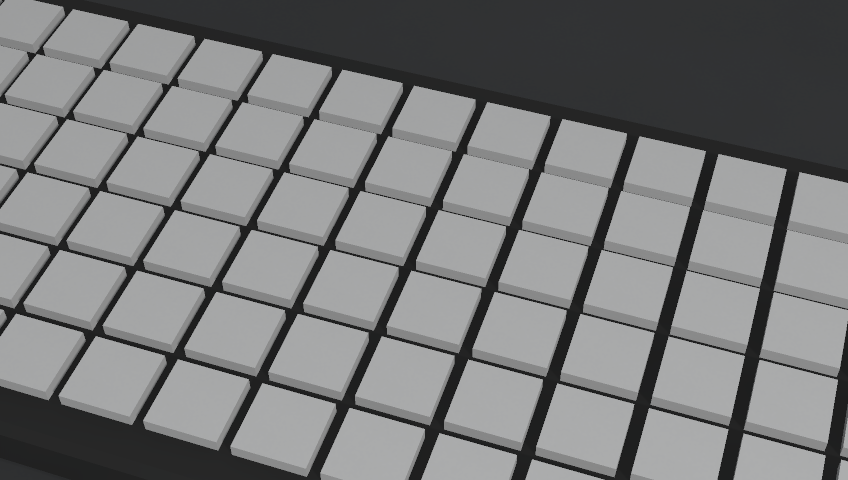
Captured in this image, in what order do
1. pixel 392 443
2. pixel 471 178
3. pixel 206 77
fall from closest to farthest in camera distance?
pixel 392 443 < pixel 471 178 < pixel 206 77

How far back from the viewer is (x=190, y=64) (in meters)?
0.34

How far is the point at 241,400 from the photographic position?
0.897 ft

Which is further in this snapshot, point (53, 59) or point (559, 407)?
point (53, 59)

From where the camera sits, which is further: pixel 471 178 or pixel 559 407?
pixel 471 178

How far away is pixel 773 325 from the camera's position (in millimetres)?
283

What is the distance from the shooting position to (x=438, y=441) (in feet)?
0.87

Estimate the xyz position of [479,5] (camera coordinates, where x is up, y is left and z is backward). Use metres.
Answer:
(0.067, -0.016, -0.381)

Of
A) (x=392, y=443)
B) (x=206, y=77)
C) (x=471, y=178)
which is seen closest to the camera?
(x=392, y=443)

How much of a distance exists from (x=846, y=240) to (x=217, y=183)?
0.471 ft

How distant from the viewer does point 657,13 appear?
1.241ft

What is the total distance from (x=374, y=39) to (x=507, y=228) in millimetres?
90

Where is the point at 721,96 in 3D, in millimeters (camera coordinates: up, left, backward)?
(38, -79, -355)

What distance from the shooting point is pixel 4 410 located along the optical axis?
0.27 m

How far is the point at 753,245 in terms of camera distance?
29.8 cm

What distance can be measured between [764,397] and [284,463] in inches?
3.82

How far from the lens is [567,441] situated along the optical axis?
264mm

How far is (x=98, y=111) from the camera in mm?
328

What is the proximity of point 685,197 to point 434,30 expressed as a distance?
10.0 cm

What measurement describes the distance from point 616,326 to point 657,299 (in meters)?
0.01

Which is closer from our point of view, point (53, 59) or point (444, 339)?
point (444, 339)

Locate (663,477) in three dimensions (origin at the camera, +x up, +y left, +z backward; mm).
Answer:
(-46, -46, -259)
